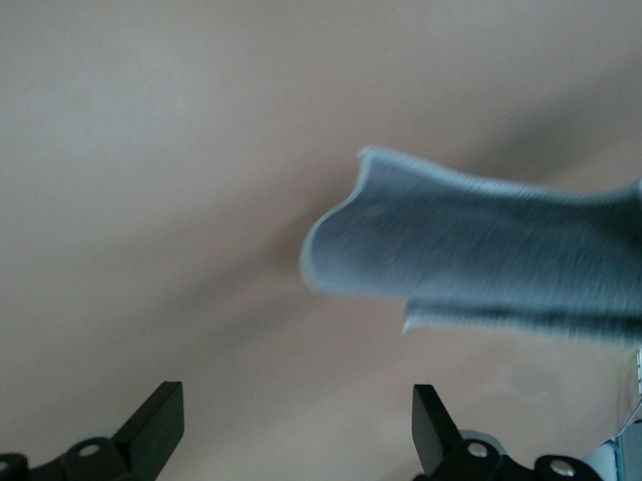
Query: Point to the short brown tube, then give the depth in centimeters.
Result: I can't see the short brown tube here.
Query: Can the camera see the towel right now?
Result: yes
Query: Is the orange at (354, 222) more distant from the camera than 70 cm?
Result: No orange in view, so I can't say.
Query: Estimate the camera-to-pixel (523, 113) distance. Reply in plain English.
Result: Pixel (523, 113) appears at a camera distance of 55.0 cm.
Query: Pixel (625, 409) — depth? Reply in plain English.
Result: The camera sees pixel (625, 409) at a depth of 82.6 cm.
